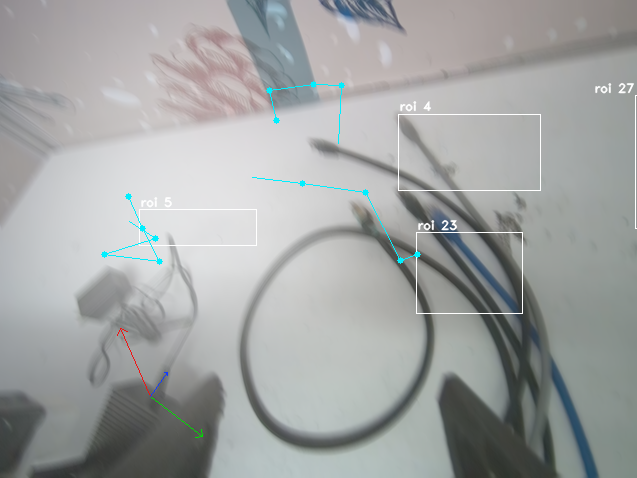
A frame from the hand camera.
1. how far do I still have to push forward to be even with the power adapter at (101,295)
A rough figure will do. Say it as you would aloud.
twenty centimetres
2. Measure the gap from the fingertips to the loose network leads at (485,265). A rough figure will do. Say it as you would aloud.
twenty-one centimetres
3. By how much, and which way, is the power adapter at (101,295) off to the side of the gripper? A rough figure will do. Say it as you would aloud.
left: twenty-seven centimetres
